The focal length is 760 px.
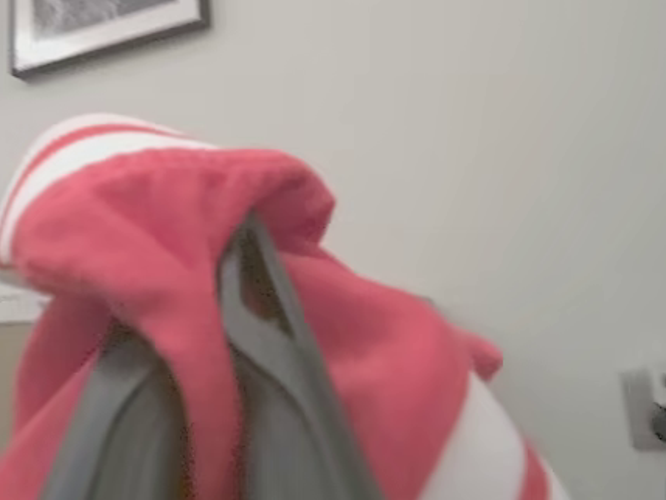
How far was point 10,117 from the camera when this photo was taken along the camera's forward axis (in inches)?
52.69

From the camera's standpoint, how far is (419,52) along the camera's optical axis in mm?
1092

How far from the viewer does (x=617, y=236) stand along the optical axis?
0.989m

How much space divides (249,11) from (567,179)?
1.791 feet

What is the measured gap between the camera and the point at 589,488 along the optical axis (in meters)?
0.973

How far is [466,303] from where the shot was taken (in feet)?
3.413

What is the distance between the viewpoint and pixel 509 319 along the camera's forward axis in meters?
1.022

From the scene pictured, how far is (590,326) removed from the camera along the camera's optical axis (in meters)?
0.990

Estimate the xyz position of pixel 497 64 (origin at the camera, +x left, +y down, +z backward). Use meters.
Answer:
(-0.219, -0.253, -1.054)

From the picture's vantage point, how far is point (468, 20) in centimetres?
107.2

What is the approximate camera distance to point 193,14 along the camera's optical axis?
118.9cm

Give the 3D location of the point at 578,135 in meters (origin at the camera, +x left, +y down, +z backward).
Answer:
(-0.306, -0.147, -1.012)

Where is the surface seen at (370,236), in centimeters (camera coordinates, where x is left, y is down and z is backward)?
(-4.9, -2.0, -109.3)
